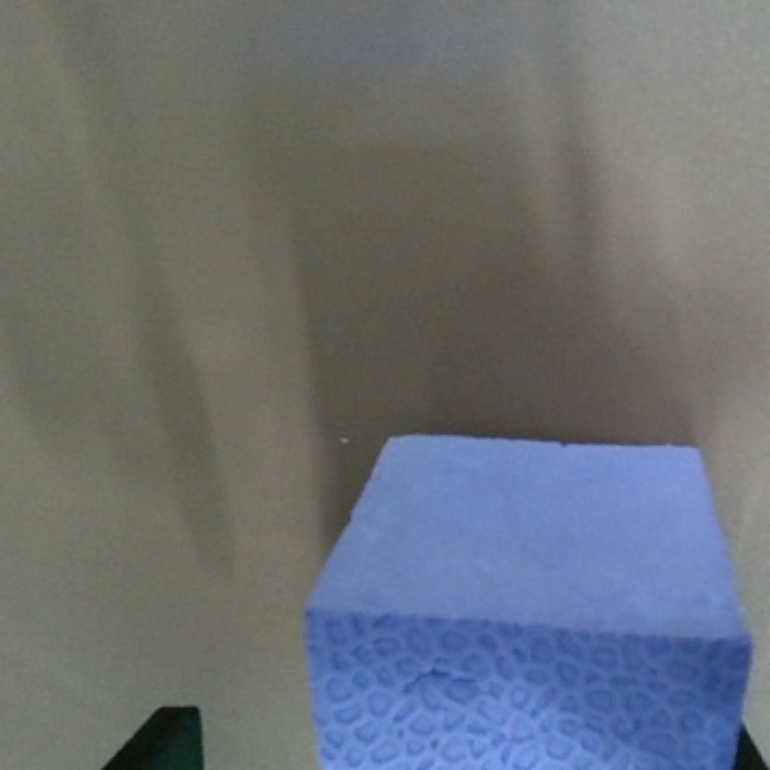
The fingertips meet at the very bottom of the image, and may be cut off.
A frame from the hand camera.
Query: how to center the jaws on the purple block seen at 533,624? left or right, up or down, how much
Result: Approximately 1.4 centimeters to the right and 4.3 centimeters up.
